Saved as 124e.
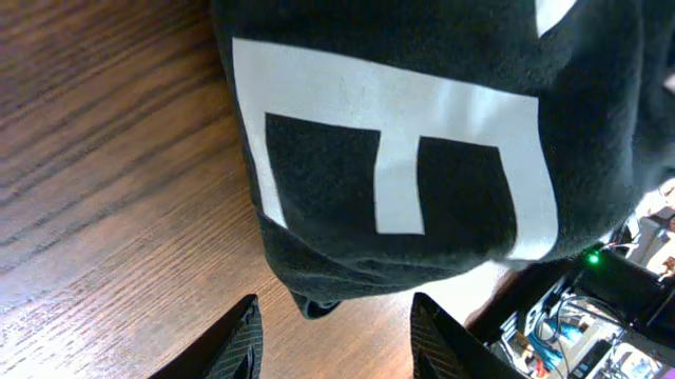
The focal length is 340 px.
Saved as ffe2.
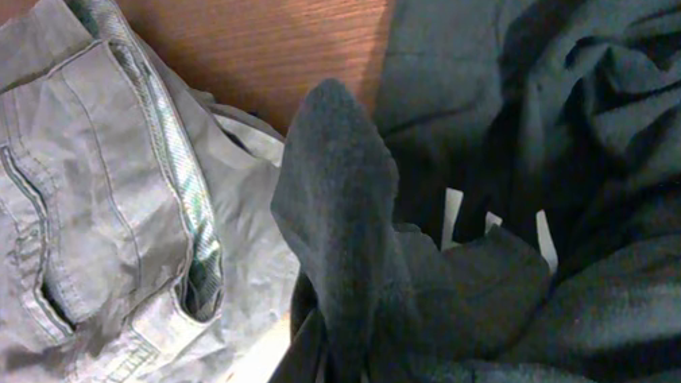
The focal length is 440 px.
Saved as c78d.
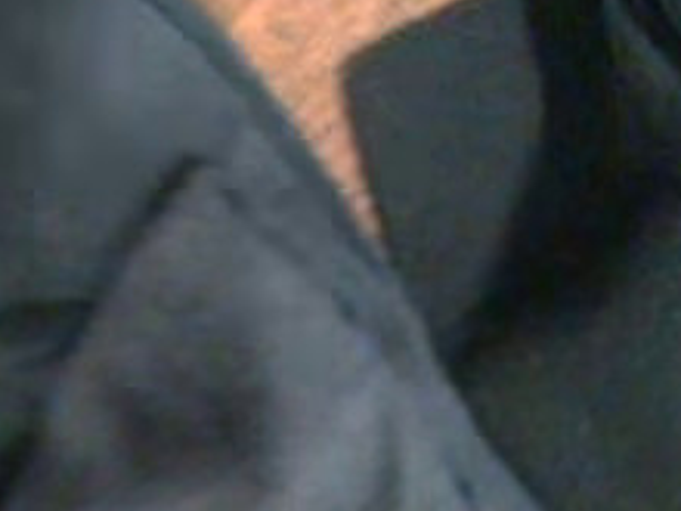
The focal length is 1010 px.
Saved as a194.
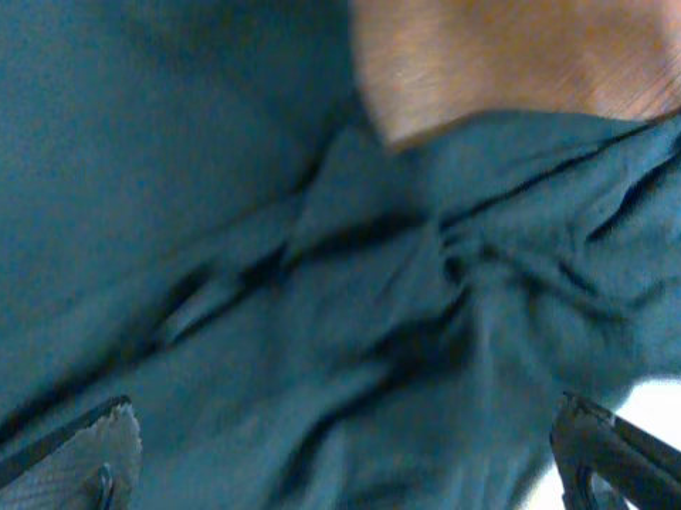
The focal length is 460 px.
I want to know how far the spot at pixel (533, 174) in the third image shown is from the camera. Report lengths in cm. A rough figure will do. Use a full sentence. The distance from the camera to the spot at pixel (533, 174) in the third image shown is 16 cm.
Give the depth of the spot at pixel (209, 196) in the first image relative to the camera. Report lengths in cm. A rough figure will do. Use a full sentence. The scene depth at the spot at pixel (209, 196) in the first image is 12 cm.
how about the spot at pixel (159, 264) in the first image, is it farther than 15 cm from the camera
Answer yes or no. No.
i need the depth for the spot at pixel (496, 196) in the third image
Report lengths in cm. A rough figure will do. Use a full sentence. From the lens, the spot at pixel (496, 196) in the third image is about 17 cm away.
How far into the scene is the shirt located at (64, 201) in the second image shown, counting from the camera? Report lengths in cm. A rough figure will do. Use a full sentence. Relative to the camera, the shirt located at (64, 201) in the second image shown sits at a depth of 26 cm.
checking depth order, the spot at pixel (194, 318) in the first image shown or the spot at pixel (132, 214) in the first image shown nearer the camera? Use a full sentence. Between the spot at pixel (194, 318) in the first image shown and the spot at pixel (132, 214) in the first image shown, the one closer to the camera is the spot at pixel (132, 214) in the first image shown.
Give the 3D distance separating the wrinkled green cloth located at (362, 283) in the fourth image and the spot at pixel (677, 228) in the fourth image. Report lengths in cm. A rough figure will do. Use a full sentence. distance from the wrinkled green cloth located at (362, 283) in the fourth image to the spot at pixel (677, 228) in the fourth image is roughly 21 cm
